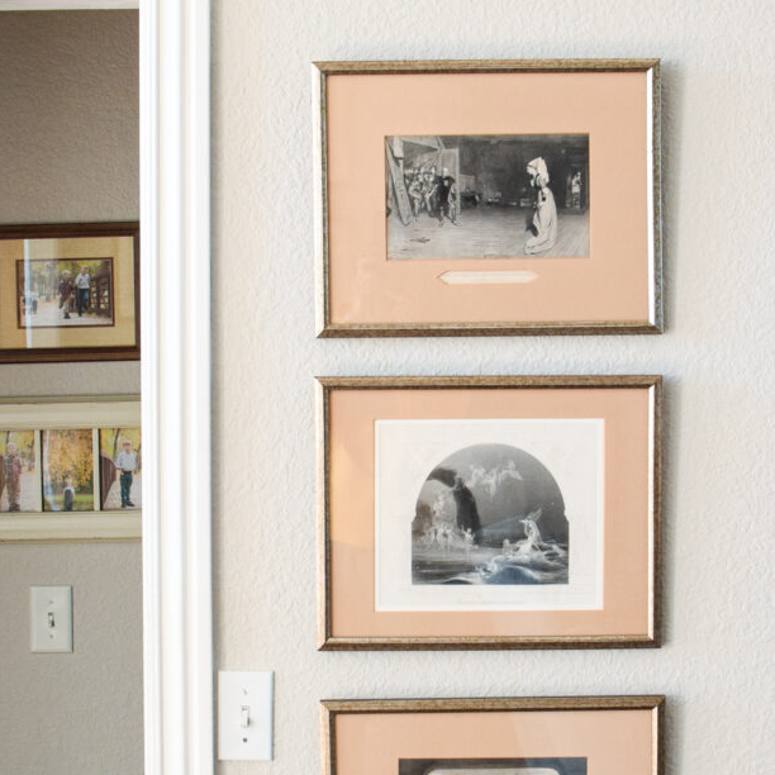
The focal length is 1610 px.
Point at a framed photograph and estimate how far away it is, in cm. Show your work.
Position in the image: (489, 199)
Endpoints: (318, 199), (657, 196)
Size in the image = sqrt((657 - 318)^2 + (199 - 196)^2) = 339 px
True size ≈ 44.0 cm
Distance from the camera = focal length * true size / size in the image = 1610 * 44.0 / 339 = 209.0 cm
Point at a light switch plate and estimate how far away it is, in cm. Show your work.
Position in the image: (245, 714)
Endpoints: (245, 671), (245, 759)
Size in the image = 759 - 671 = 88 px
True size ≈ 11.6 cm
Distance from the camera = focal length * true size / size in the image = 1610 * 11.6 / 88 = 212.2 cm
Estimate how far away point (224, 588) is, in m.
2.108
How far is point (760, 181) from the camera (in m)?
2.102
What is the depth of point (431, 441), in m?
2.091
